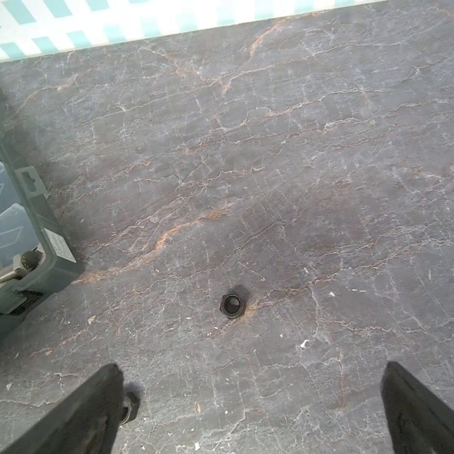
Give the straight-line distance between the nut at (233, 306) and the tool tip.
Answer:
I estimate 15.0 cm.
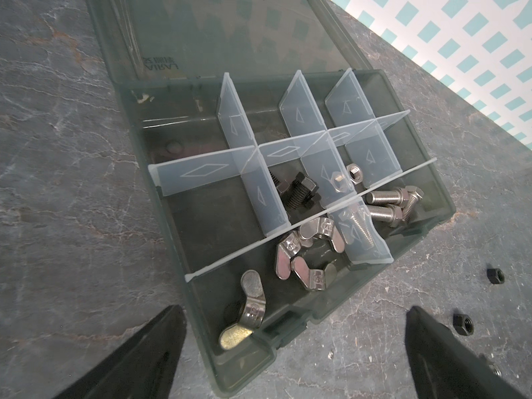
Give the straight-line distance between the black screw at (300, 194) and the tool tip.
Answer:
I estimate 13.1 cm.
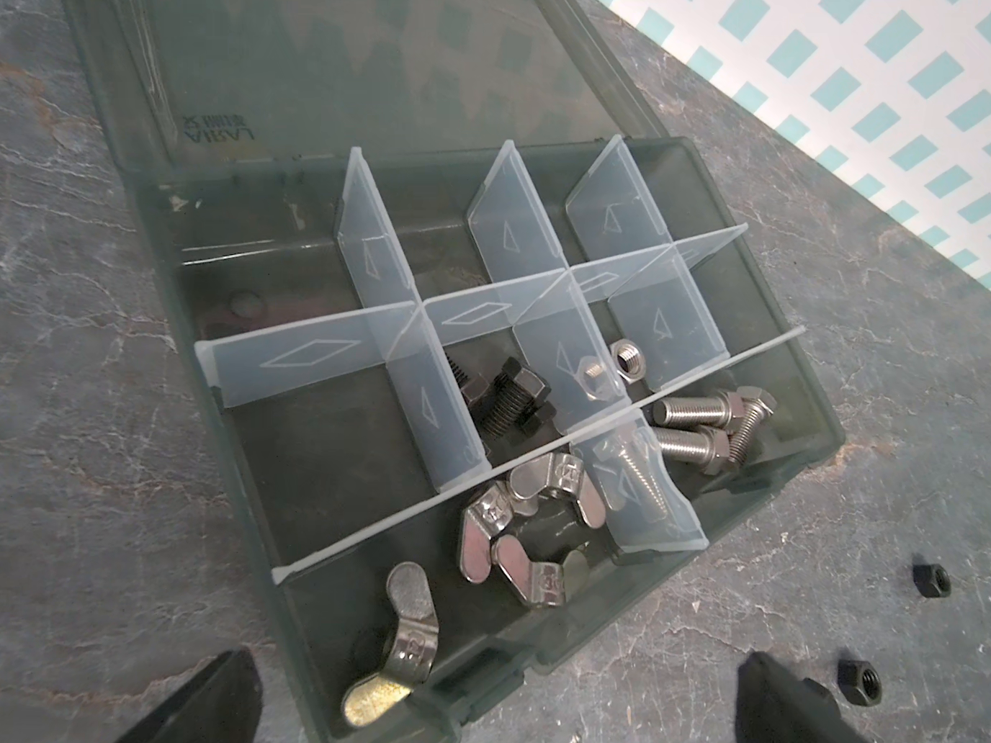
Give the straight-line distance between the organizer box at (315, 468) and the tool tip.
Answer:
I estimate 12.8 cm.
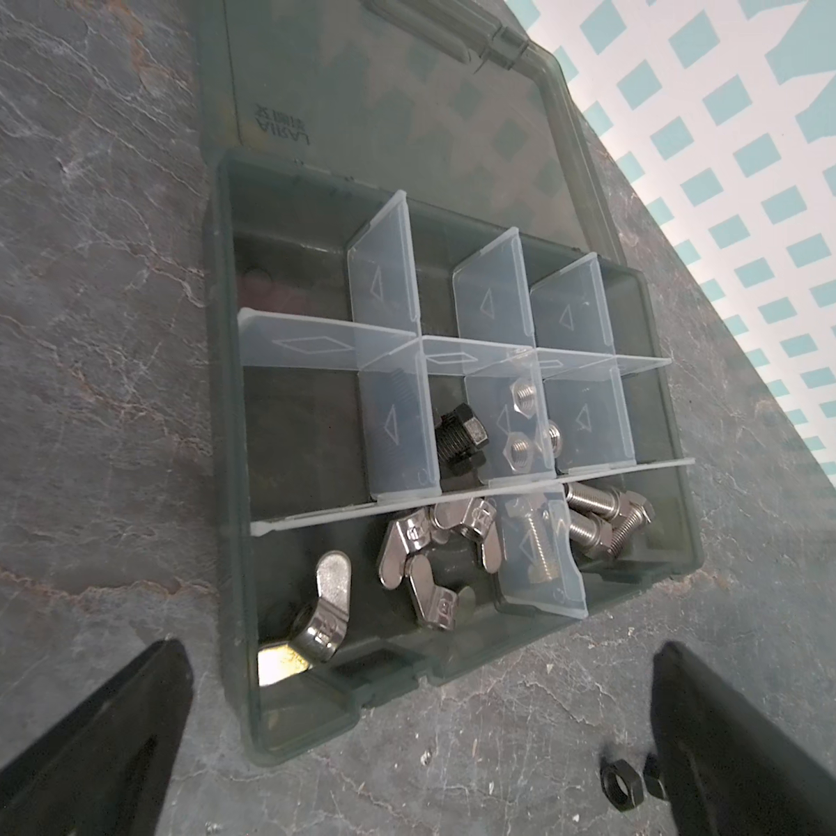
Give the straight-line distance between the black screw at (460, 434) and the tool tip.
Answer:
I estimate 15.2 cm.
